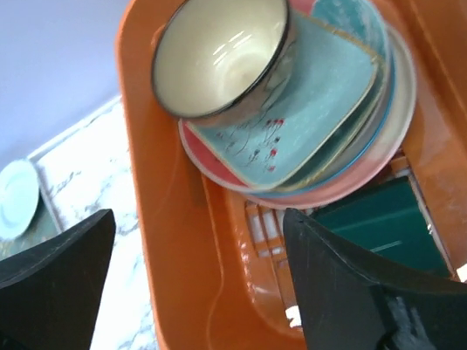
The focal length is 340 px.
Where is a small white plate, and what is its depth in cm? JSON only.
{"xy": [14, 196], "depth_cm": 64.0}
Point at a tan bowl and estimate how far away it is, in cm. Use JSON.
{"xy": [225, 51], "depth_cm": 29.3}
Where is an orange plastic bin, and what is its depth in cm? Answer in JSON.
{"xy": [220, 279], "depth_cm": 34.6}
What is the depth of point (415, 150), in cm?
32.1
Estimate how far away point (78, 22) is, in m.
0.427
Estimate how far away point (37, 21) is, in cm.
40.9
